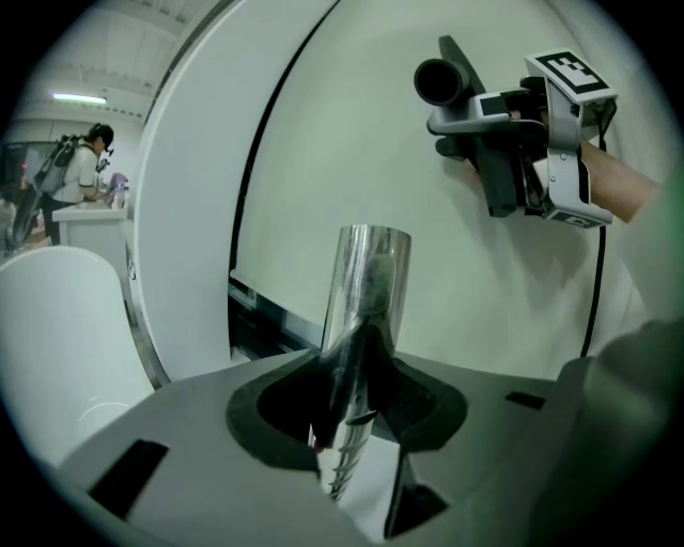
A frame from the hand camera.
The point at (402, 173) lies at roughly 170 millimetres from the camera.
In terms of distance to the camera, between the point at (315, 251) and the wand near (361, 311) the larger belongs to the point at (315, 251).
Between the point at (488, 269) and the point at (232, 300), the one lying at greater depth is the point at (232, 300).
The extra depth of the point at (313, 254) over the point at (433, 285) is 54 millimetres.
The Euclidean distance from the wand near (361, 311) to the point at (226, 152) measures 377 millimetres.
